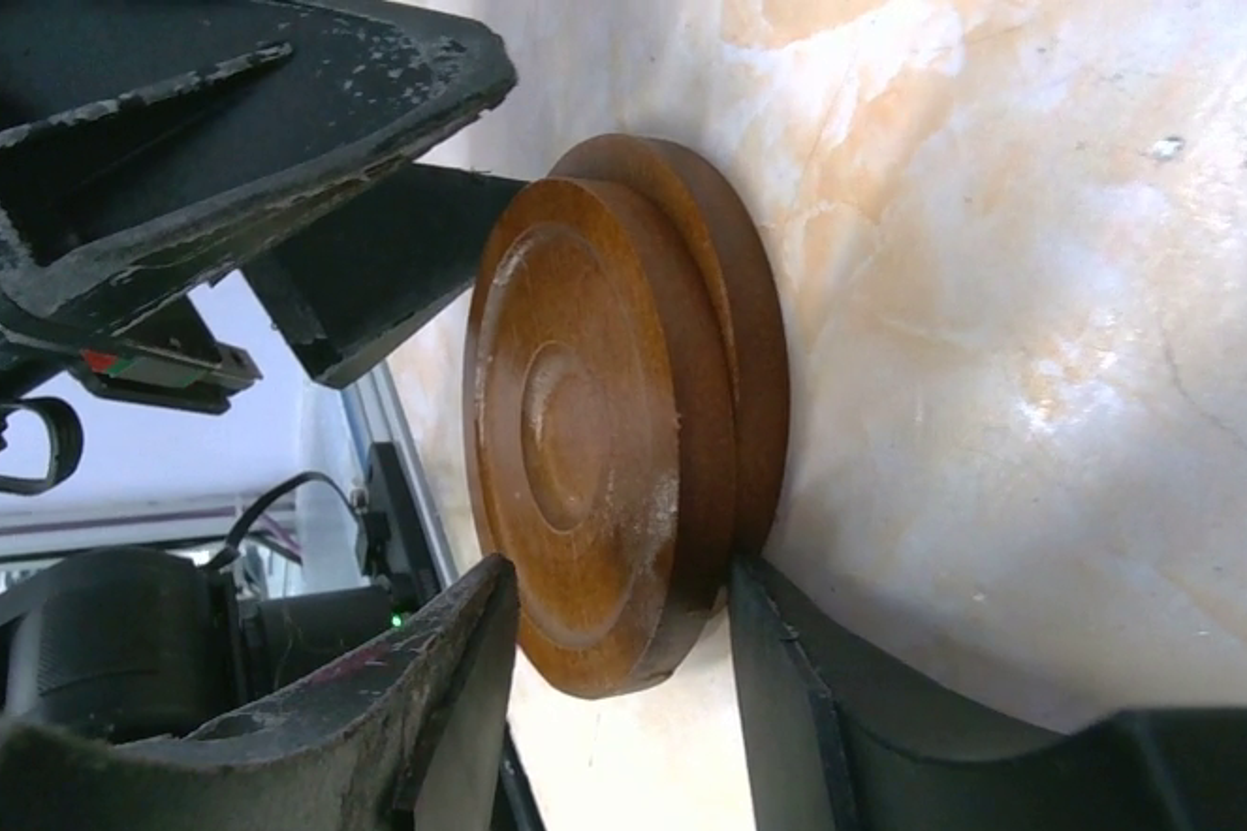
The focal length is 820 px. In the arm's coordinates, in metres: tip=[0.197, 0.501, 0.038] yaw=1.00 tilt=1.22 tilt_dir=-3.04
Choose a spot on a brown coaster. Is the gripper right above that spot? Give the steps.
Brown coaster: at (623, 452)
Going straight down, the gripper lands at: (633, 567)
Gap right in the image ≈ -0.004 m
Gap up in the image ≈ 0.021 m
Image right, in the arm's axes = (cos(yaw), sin(yaw)) = (cos(1.00), sin(1.00)) = (0.540, 0.841)
Image up, in the arm's axes = (-sin(yaw), cos(yaw)) = (-0.841, 0.540)
Move = gap right · image right + gap up · image up = -0.004 · (0.540, 0.841) + 0.021 · (-0.841, 0.540) = (-0.020, 0.008) m
Goal = tip + move = (0.197, 0.501) + (-0.020, 0.008) = (0.177, 0.509) m
Distance to move = √((-0.020)² + 0.008²) = 0.022 m
Lined up (within 0.02 m)? 0.022 ≥ 0.02, so no
